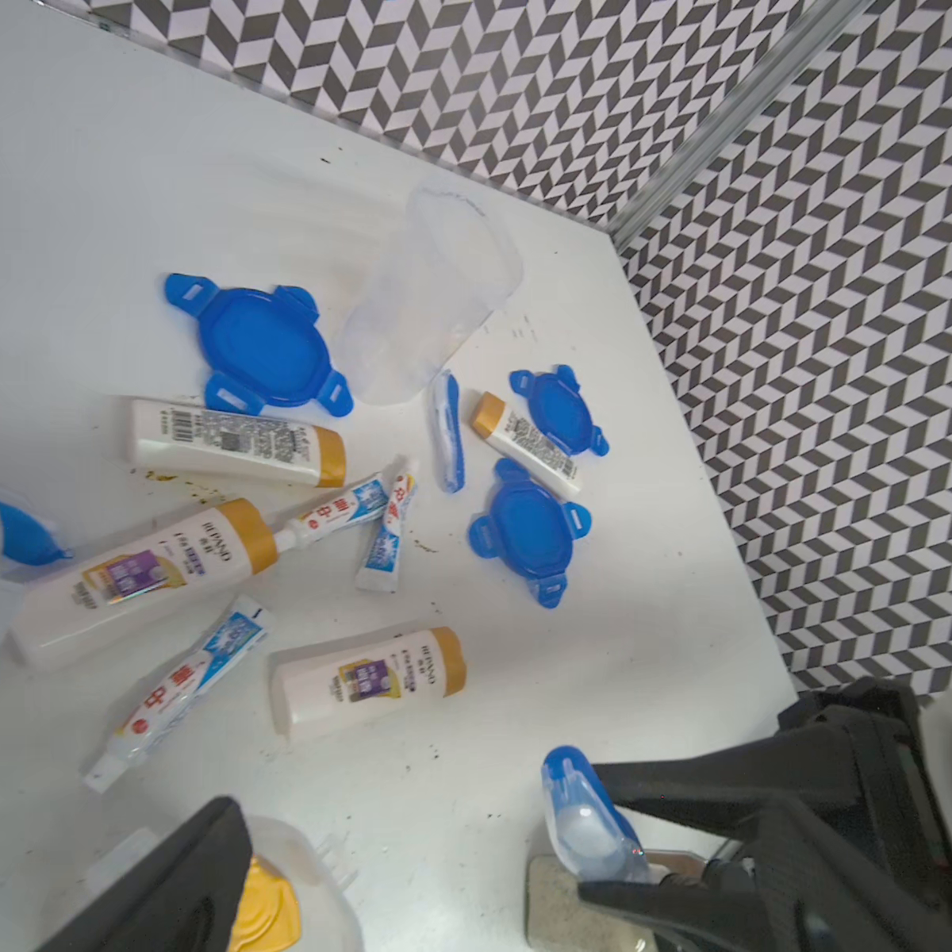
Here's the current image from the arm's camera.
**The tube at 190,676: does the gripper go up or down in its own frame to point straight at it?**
down

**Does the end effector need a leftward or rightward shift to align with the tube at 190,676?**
left

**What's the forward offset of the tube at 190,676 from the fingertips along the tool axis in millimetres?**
145

